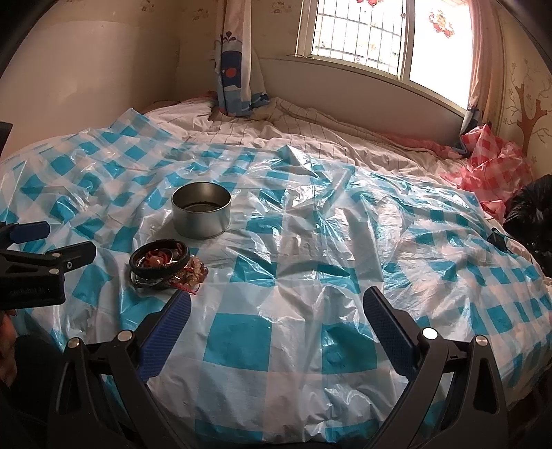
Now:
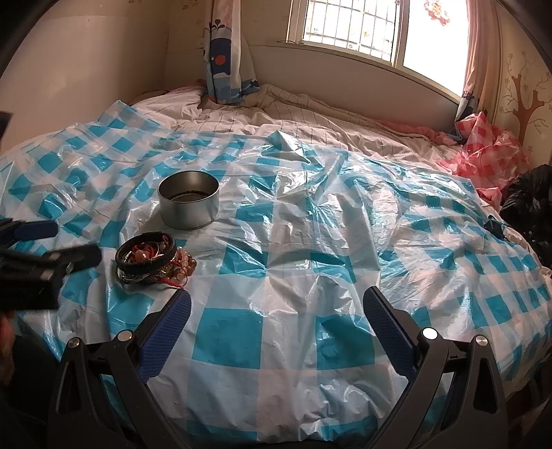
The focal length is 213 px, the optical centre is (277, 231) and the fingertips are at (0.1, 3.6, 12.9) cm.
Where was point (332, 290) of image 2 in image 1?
[337, 299]
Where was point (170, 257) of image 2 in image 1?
[184, 263]
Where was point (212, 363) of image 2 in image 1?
[222, 365]
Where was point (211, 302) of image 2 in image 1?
[223, 308]
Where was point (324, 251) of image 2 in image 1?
[331, 263]
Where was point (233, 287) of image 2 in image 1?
[243, 295]
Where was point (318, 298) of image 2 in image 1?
[324, 307]
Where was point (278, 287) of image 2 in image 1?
[286, 295]
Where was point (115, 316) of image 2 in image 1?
[128, 318]
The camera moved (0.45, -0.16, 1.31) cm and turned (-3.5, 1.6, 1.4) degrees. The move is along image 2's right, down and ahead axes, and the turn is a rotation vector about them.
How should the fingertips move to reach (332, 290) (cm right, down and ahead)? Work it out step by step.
In image 1: (337, 299)
Lens distortion: small
Without the rotation = (337, 299) rotated by (3.5, -1.6, -1.4) degrees = (331, 283)
Disparity in y = 283 - 290 = -7 px, too small to triangulate
Estimated depth: about 21.1 cm
Right of the camera: about 5.8 cm
Down from the camera: about 6.1 cm
From the fingertips = (right, down, depth) - fingertips = (5.8, 6.1, 21.1) - (0.1, 3.6, 12.9) = (5.7, 2.5, 8.2) cm
Would the fingertips close on that exact spot? no
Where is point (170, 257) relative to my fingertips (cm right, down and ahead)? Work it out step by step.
In image 1: (184, 263)
Lens distortion: small
Without the rotation = (184, 263) rotated by (3.5, -1.6, -1.4) degrees = (178, 252)
Disparity in x = 178 - 170 = 8 px, too small to triangulate
Estimated depth: about 20.0 cm
Right of the camera: about -11.1 cm
Down from the camera: about 2.6 cm
From the fingertips = (right, down, depth) - fingertips = (-11.1, 2.6, 20.0) - (0.1, 3.6, 12.9) = (-11.2, -1.0, 7.1) cm
Would the fingertips close on that exact spot? no
